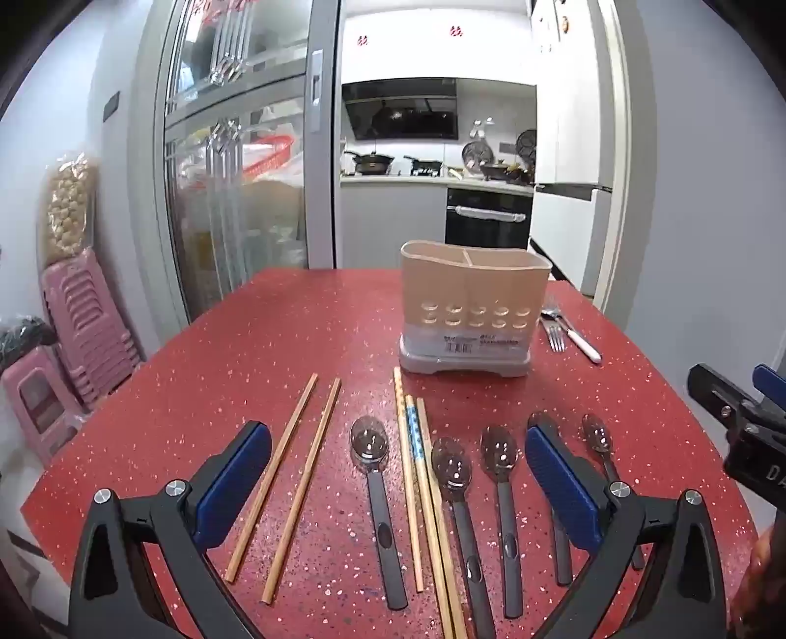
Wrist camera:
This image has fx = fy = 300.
Query: is the beige divided utensil holder at 473,304 over 32cm wide
Options: Yes | No
Result: No
Query: Give an estimate of the distance between the beige divided utensil holder at 473,304 and the dark spoon at 497,445.
Options: 57cm | 29cm | 14cm | 7cm
Result: 14cm
Query: Do you think the dark spoon at 497,445 or the beige divided utensil holder at 473,304 is closer to the camera?
Options: the dark spoon | the beige divided utensil holder
Result: the dark spoon
